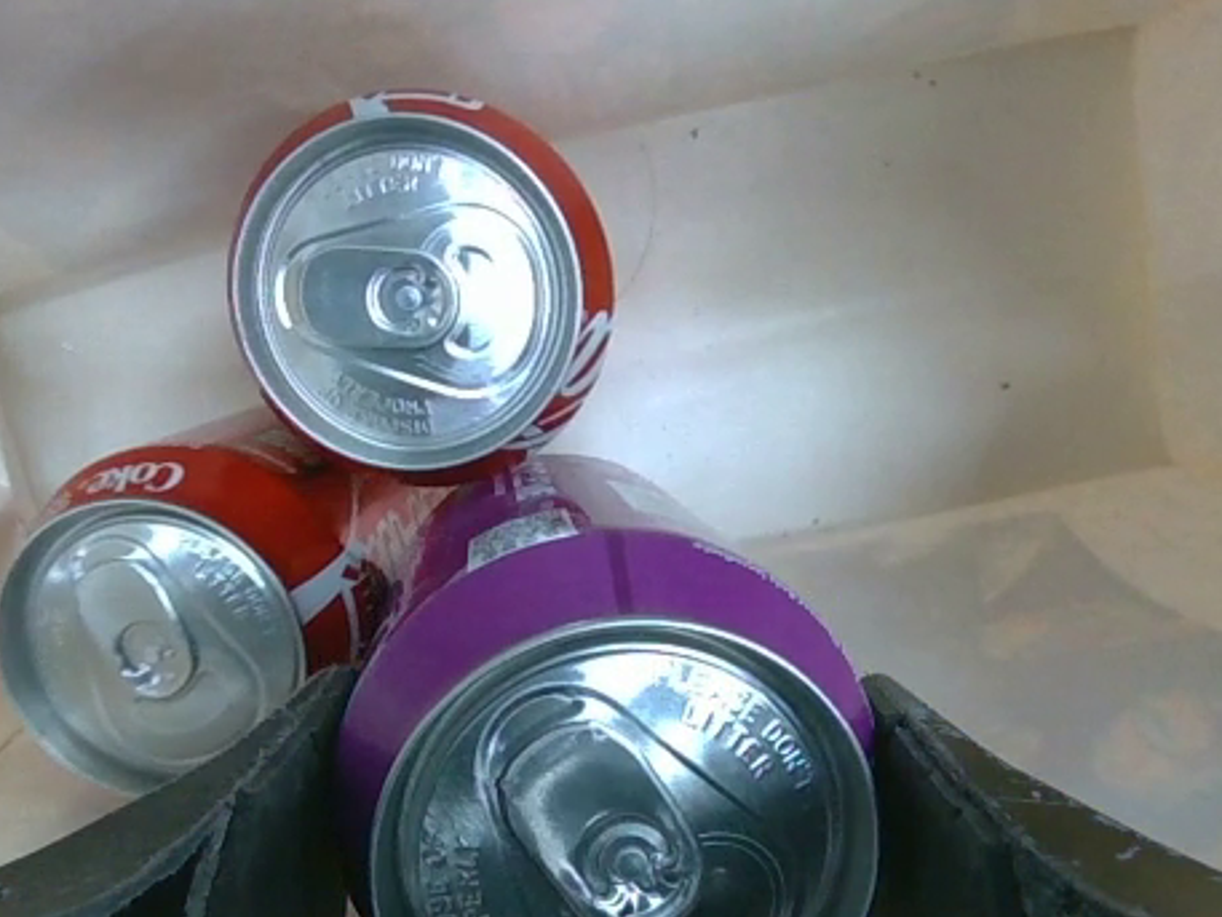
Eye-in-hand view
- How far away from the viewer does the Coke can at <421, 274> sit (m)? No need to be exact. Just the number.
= 0.16
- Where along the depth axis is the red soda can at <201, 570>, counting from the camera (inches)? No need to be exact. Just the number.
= 6
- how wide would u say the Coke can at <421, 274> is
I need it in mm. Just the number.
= 60
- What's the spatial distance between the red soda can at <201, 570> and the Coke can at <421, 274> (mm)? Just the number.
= 58
